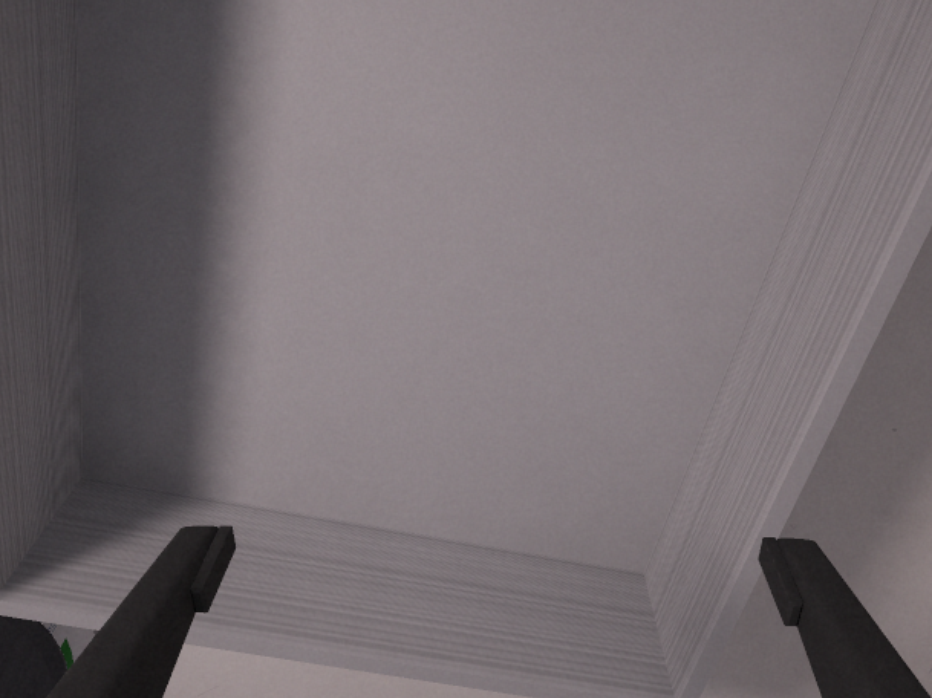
[request] Are your fingers closer to the surface at (914,648) or the surface at (412,662)?
[reply] the surface at (412,662)
[request] How far forward is the bin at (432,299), measured from the fingertips along where the gripper points? Report lengths in cm. Round it. Don't use digits.
[reply] fifteen centimetres
[request] does the gripper's pointing line pass within 2 centimetres of the bin
(yes/no)
[reply] no
[request] Under 7 centimetres from my fingertips to the surface at (585,103)? (yes/no)
[reply] no
